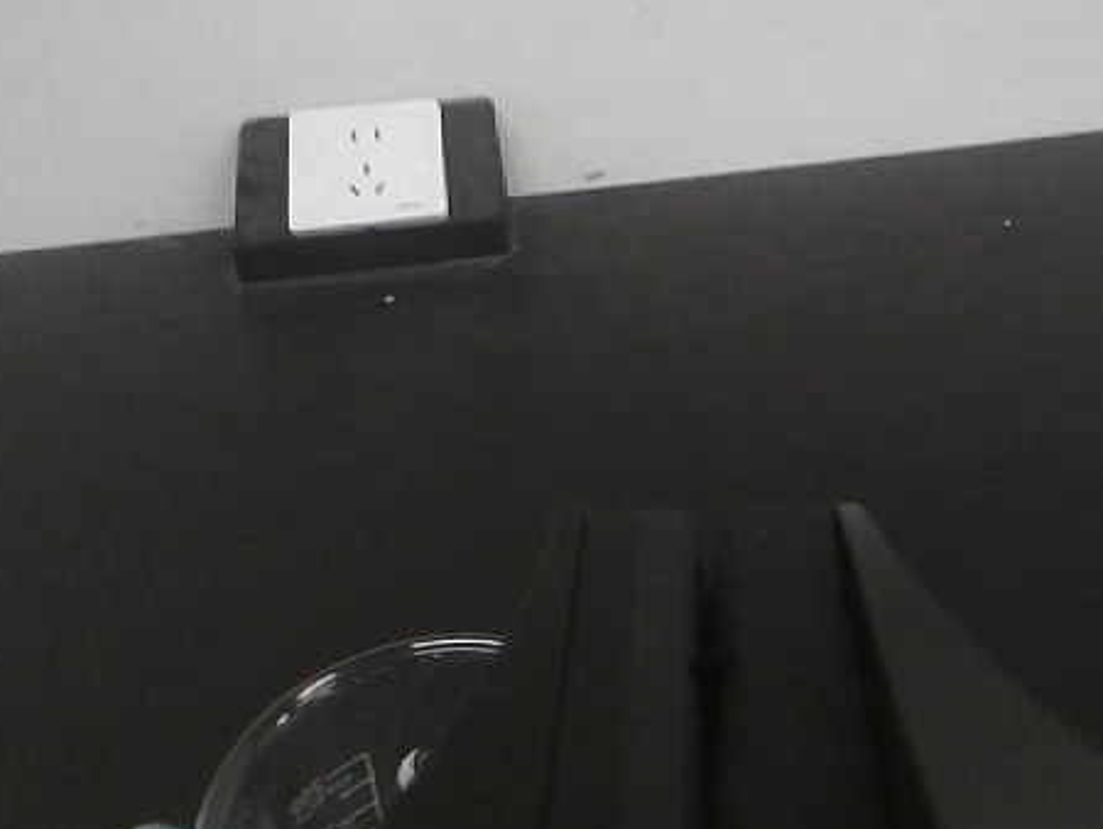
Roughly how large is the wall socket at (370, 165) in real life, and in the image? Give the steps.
Real span: about 8.4 cm
Edges: (290, 173), (441, 159)
Span in pixels = sqrt((441 - 290)^2 + (173 - 159)^2) = 152 px
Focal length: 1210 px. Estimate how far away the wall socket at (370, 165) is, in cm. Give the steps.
Distance = focal length * real span / span in pixels = 1210 * 8.4 / 152 = 66.9 cm
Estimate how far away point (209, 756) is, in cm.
36.6
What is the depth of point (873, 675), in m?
0.09
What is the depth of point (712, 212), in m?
0.73
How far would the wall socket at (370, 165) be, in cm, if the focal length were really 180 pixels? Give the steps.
Distance = focal length * real span / span in pixels = 180 * 8.4 / 152 = 9.9 cm
